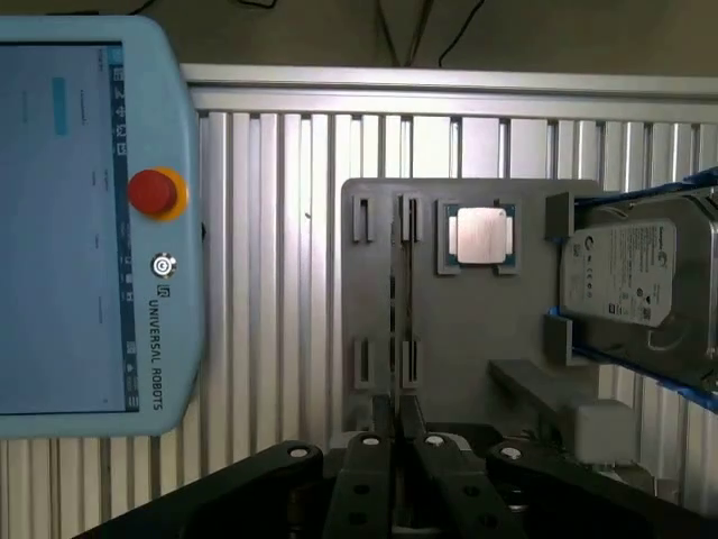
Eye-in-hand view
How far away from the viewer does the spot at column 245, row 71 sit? Approx. 341 mm.
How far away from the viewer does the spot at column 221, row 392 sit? Approx. 353 mm.
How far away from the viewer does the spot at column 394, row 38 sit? Approx. 1163 mm.
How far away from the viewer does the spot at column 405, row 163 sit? Approx. 353 mm.
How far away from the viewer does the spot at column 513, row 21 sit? Approx. 1151 mm.
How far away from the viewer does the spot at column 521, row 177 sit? Approx. 348 mm.
